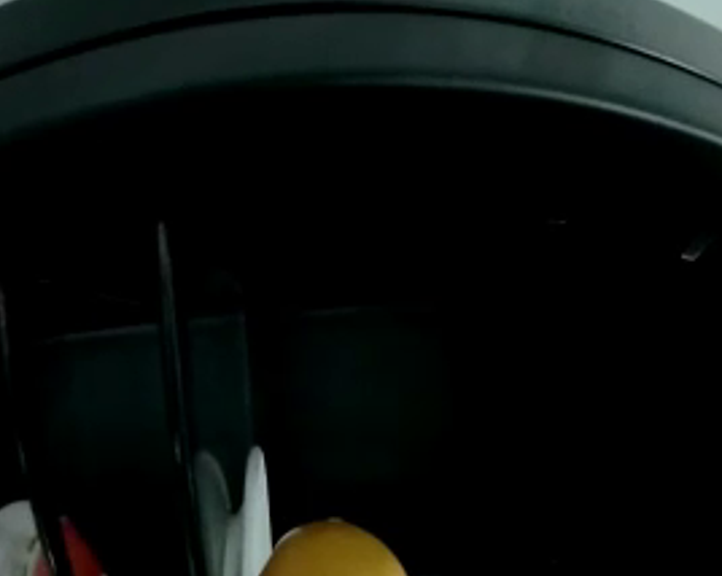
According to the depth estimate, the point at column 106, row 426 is 298 millimeters from the camera.
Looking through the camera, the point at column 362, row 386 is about 356 millimeters away.
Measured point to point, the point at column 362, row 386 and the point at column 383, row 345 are 40 millimeters apart.
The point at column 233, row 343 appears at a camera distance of 332 millimeters.
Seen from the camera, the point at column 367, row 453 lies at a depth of 349 millimeters.
